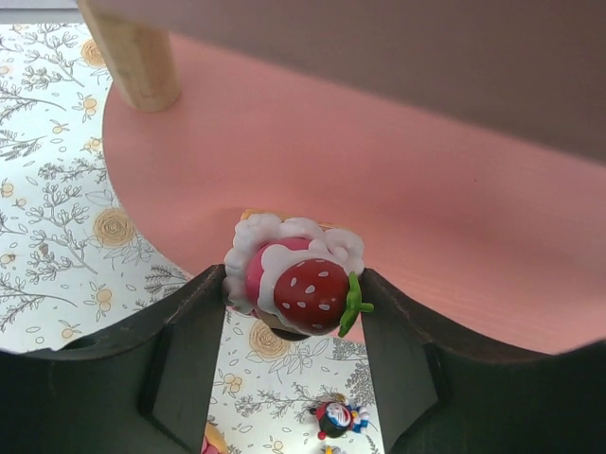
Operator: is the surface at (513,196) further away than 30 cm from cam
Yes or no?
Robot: no
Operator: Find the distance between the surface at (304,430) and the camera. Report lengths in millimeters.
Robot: 330
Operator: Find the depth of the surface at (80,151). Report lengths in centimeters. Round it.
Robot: 37
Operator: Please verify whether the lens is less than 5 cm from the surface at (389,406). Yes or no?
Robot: no
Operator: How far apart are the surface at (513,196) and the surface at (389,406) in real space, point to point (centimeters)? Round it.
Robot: 15
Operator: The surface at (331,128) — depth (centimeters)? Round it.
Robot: 19
